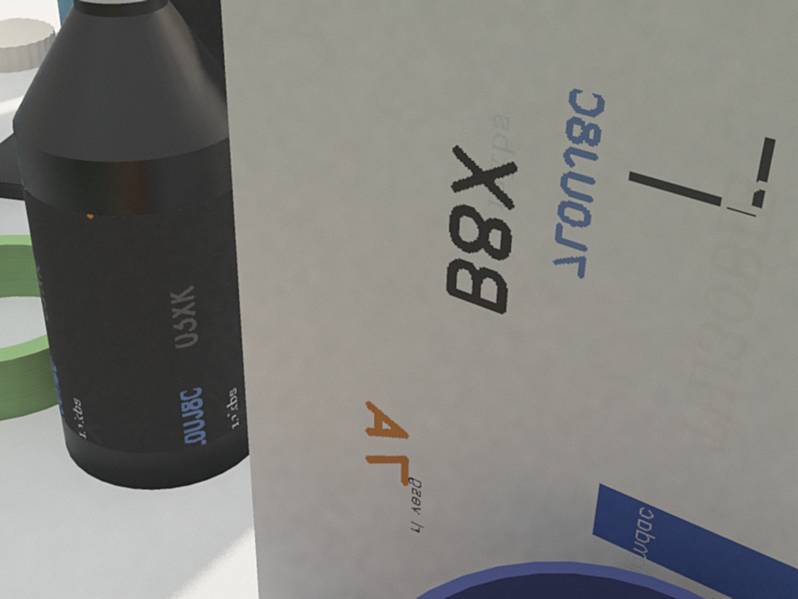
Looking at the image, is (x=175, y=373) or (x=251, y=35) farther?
(x=175, y=373)

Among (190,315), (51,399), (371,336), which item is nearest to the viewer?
(371,336)

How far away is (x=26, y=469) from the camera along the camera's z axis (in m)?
0.378

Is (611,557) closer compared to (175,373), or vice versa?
(611,557)

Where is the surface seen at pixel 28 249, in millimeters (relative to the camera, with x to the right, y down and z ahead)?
(-146, -20, 458)

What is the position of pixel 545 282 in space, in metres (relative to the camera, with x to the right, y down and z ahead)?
(0.027, -0.003, 0.217)

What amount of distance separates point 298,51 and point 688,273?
0.087 m

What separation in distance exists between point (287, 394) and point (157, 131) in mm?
87

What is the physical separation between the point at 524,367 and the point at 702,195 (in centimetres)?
5.5

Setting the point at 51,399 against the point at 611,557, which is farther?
the point at 51,399

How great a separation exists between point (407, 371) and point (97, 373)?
137 millimetres

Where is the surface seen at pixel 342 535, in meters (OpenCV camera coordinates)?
(-0.014, 0.058, 0.287)

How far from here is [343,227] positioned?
0.792 feet

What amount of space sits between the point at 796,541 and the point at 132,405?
210 millimetres

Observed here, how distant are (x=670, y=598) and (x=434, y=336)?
7.0 centimetres

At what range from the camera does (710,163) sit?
18.7cm

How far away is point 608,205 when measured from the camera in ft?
0.661

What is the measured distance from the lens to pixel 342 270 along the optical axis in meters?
0.247

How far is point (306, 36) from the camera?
0.739ft

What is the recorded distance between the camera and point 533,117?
20.3cm

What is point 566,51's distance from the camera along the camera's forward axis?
19.3 cm

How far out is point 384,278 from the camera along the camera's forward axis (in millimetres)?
241

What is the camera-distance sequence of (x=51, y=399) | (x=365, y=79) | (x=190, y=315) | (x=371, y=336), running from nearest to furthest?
(x=365, y=79)
(x=371, y=336)
(x=190, y=315)
(x=51, y=399)
